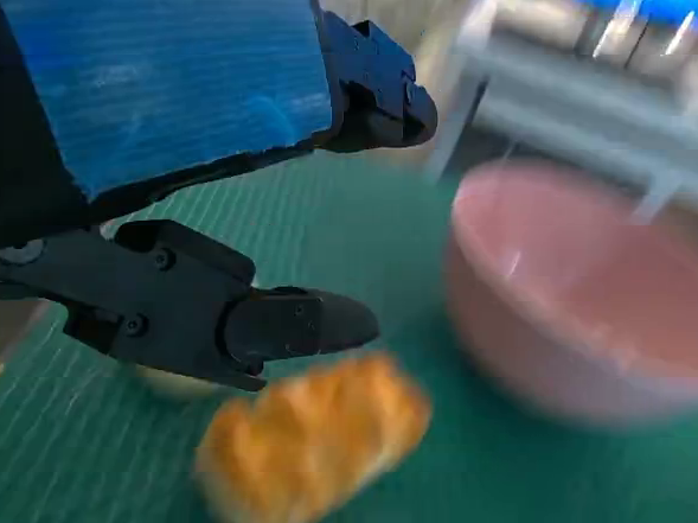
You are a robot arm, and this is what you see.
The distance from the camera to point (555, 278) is 37 cm.
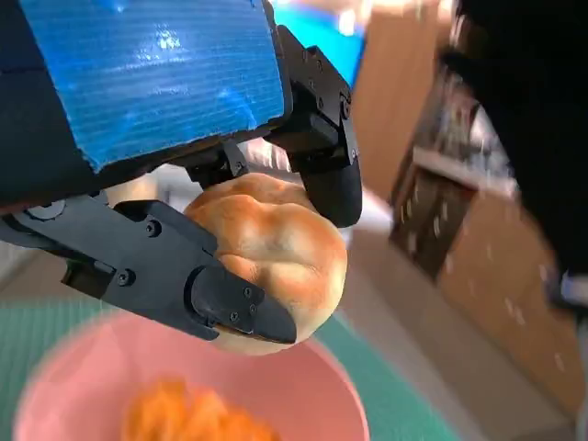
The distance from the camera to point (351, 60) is 105 cm.
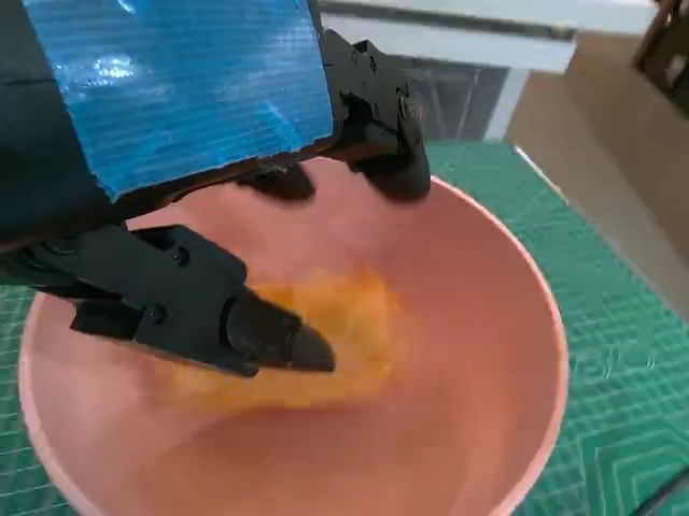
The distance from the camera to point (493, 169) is 41 cm.
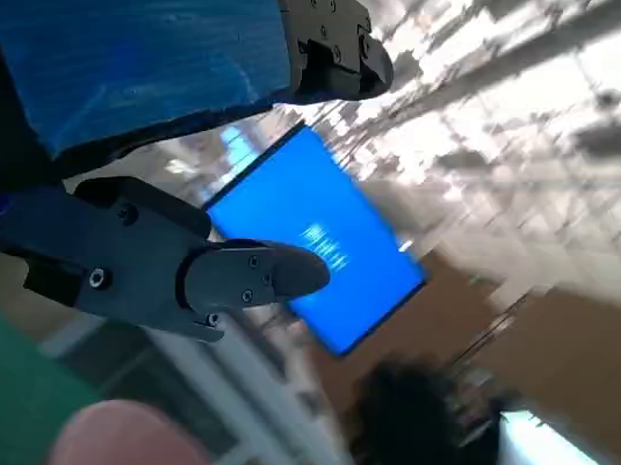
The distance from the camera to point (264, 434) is 102 cm.
